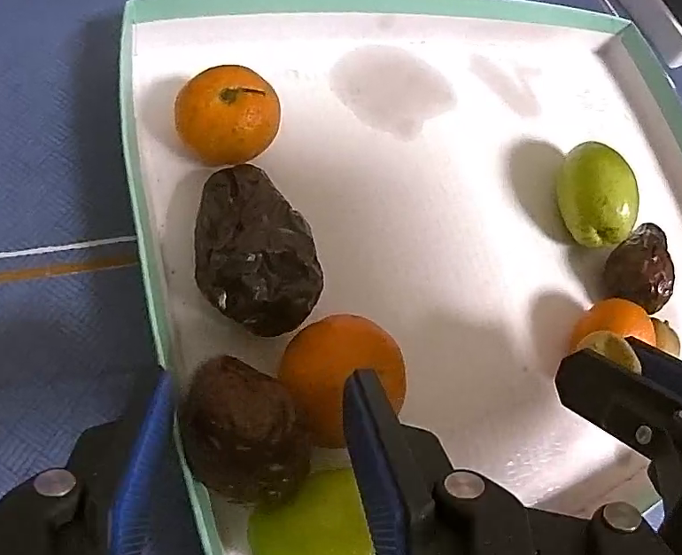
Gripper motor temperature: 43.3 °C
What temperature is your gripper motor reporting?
My gripper motor is reporting 43.3 °C.
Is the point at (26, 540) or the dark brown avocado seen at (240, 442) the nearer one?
The point at (26, 540)
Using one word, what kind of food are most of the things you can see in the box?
Fruit
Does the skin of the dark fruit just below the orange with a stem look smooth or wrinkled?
Wrinkled
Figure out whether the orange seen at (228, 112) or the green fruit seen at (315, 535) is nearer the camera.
The green fruit
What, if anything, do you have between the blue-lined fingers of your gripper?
A dark brown, rough-skinned fruit is between the fingers, though it isn't clear whether they are gripping it.
